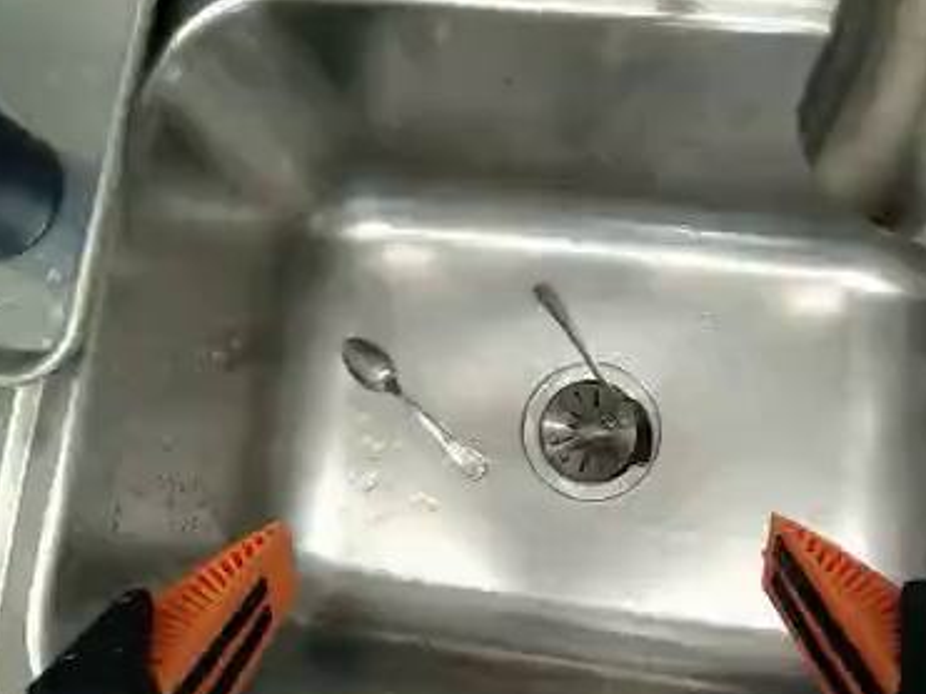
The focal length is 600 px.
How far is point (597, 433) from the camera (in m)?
0.503
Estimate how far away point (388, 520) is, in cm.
50.1
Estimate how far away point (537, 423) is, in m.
0.506
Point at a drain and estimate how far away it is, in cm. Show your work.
Location: (587, 433)
Edges: (522, 433), (657, 433)
Size in the image = 657 - 522 = 135 px
True size: about 11.3 cm
Distance from the camera = focal length * true size / size in the image = 600 * 11.3 / 135 = 50.2 cm
